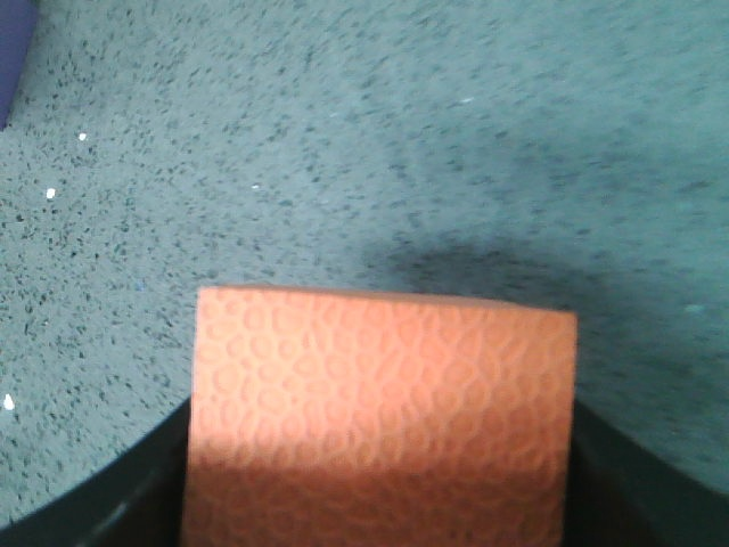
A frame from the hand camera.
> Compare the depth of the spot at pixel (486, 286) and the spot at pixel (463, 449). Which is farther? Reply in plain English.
Between the spot at pixel (486, 286) and the spot at pixel (463, 449), the greater distance from the camera belongs to the spot at pixel (486, 286).
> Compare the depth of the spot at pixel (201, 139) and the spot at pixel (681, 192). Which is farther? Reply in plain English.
Between the spot at pixel (201, 139) and the spot at pixel (681, 192), the greater distance from the camera belongs to the spot at pixel (201, 139).
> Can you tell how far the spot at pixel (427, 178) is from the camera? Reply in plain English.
In camera coordinates, the spot at pixel (427, 178) has a depth of 21.2 centimeters.
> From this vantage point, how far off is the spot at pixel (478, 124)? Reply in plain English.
The range from the camera to the spot at pixel (478, 124) is 21.3 centimeters.
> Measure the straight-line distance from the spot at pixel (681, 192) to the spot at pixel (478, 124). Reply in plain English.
Straight-line distance, the spot at pixel (681, 192) to the spot at pixel (478, 124): 7.4 centimeters.
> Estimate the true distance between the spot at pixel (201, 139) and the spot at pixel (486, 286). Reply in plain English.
Measured in 3D, the distance from the spot at pixel (201, 139) to the spot at pixel (486, 286) is 12.9 centimeters.
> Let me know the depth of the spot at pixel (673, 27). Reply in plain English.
Along the camera's viewing axis, the spot at pixel (673, 27) is 20.8 centimeters out.
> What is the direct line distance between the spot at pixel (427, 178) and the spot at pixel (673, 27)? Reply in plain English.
The 3D distance between the spot at pixel (427, 178) and the spot at pixel (673, 27) comes to 10.5 centimeters.
